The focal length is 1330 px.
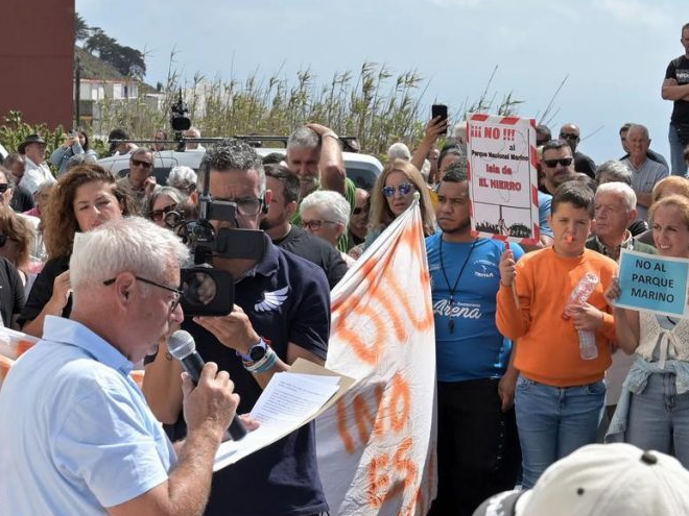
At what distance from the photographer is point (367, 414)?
20.0 feet

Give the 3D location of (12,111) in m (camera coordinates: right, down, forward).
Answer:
(-6.67, -2.96, 27.23)

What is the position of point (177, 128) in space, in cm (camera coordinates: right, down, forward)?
(-191, -149, 1548)

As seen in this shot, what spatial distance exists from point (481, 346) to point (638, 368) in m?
0.86

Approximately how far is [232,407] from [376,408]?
2842 millimetres

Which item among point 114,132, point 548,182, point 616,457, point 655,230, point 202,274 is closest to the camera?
point 616,457

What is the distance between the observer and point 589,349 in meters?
6.69

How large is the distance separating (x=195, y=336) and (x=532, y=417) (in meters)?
2.70

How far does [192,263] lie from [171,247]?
865 mm

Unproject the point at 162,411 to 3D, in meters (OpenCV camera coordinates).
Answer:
(-0.60, 0.50, 4.41)

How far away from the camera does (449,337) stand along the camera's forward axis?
7.05 meters

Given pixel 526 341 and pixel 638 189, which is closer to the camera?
pixel 526 341

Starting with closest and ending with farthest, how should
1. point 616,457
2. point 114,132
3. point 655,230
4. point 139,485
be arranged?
point 616,457
point 139,485
point 655,230
point 114,132

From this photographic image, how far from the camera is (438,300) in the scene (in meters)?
7.11

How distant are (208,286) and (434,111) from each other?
543 cm

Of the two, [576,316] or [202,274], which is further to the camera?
[576,316]

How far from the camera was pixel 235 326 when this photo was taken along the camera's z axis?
4.21 metres

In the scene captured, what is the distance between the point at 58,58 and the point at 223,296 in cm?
2561

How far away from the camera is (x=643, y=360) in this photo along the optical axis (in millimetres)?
6654

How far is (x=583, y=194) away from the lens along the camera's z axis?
22.5 feet

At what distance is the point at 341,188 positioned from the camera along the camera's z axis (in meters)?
9.35

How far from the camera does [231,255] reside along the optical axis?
4.34 m
